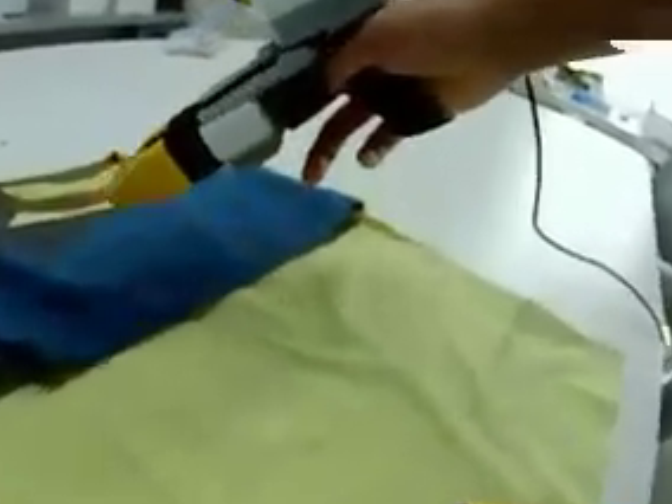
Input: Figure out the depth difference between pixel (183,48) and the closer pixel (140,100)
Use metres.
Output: 0.394 meters
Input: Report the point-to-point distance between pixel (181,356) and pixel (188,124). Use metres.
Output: 0.120 meters
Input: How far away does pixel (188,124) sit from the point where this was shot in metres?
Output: 0.251 meters
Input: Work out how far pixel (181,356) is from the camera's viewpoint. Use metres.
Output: 0.230 meters
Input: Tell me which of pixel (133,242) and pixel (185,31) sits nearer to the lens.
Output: Pixel (133,242)
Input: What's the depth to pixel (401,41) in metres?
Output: 0.236 meters
